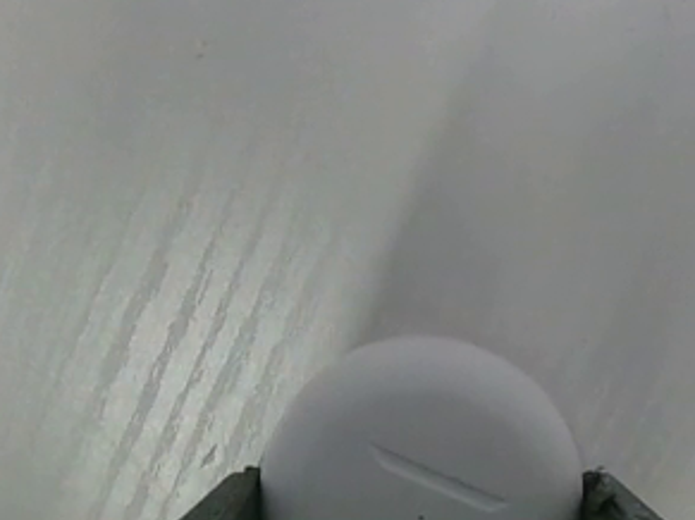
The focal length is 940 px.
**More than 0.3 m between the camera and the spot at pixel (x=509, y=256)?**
No

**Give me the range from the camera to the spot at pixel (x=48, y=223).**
Estimated at 0.155 m.

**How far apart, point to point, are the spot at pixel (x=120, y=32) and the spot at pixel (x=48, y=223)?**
Estimated: 0.032 m.

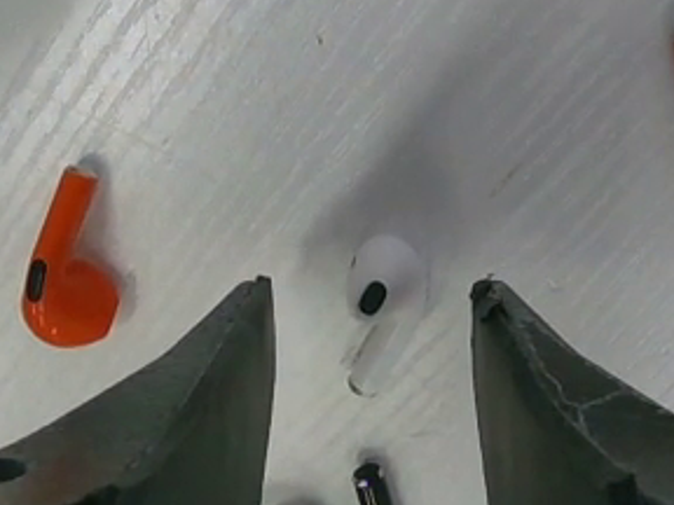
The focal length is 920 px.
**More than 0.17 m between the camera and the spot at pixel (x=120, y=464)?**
No

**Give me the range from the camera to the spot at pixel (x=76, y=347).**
Estimated at 0.168 m.

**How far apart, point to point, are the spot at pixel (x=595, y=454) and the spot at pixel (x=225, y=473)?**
Estimated: 0.041 m.

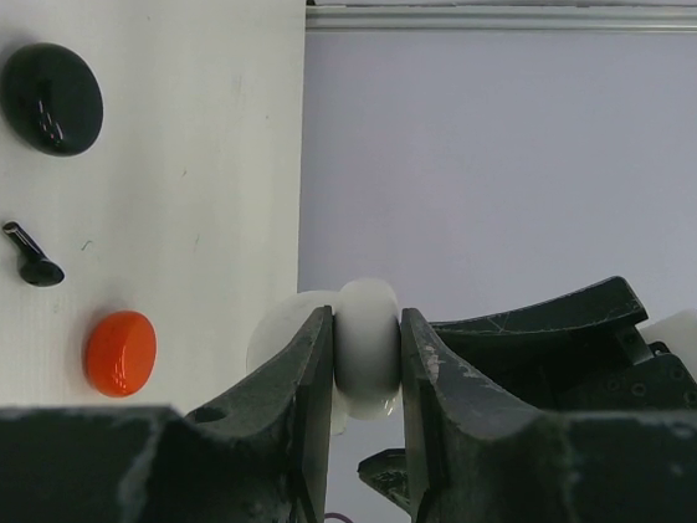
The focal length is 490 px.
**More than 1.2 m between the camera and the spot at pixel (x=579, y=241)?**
No

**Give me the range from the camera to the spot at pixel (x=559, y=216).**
Estimated at 0.767 m.

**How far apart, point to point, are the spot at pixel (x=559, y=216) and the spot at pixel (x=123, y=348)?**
Estimated: 0.690 m.

